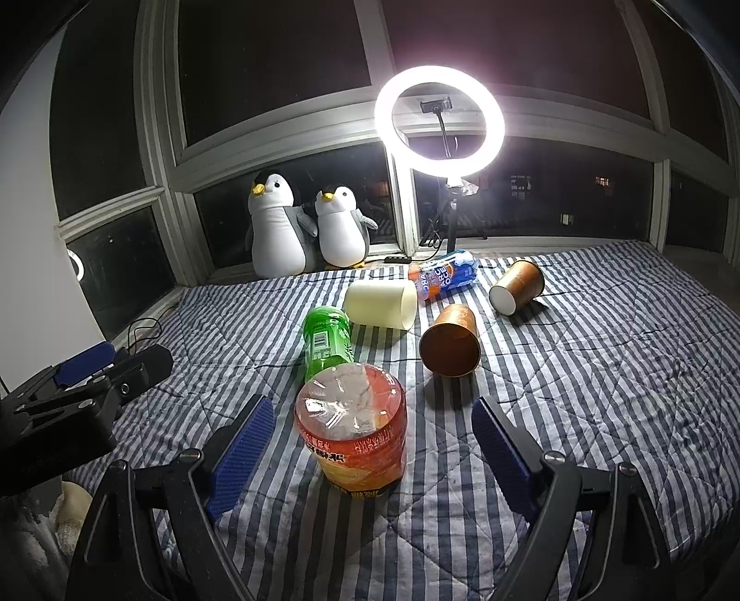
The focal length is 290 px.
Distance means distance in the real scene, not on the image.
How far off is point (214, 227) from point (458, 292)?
0.81 metres

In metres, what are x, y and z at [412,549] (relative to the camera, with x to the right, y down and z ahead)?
(0.033, 0.184, 0.173)

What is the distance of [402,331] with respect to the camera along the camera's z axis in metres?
0.44

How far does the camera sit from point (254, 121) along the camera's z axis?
0.58 m

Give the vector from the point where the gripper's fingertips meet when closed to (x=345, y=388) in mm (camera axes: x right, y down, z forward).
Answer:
(-21, 15, 83)

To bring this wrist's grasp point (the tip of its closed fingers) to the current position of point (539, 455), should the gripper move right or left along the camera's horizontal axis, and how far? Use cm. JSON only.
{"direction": "right", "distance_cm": 5.2}

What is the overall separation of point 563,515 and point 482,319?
0.41 m

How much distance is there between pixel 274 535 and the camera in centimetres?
19.1

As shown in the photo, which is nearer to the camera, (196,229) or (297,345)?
(297,345)

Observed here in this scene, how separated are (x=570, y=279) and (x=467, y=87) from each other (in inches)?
17.02

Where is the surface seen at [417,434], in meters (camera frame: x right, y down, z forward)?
(0.048, 0.117, 0.275)

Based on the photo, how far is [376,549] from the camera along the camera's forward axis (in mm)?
177

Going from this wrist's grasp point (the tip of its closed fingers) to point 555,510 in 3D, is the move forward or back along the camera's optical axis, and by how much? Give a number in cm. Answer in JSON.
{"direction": "back", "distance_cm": 8.1}

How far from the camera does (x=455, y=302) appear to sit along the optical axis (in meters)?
0.48

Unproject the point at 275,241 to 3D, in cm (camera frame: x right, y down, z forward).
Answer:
(-24.0, -20.1, 67.1)

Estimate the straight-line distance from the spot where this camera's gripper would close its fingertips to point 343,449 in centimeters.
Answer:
7.3

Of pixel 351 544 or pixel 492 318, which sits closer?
pixel 351 544

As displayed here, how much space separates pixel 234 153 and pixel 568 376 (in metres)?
0.90

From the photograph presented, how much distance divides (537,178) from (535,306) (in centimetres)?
45.7

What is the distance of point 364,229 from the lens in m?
0.70

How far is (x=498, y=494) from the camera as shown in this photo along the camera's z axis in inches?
7.76

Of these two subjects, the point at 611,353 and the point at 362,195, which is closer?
the point at 611,353

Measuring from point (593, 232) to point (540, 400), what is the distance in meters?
0.74

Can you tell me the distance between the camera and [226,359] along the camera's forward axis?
43.9 cm

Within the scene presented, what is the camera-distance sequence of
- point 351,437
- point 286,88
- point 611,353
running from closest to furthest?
point 351,437 → point 611,353 → point 286,88

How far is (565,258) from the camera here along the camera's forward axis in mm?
549

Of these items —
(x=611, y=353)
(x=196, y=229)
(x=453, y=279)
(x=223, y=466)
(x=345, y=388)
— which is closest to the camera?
(x=223, y=466)
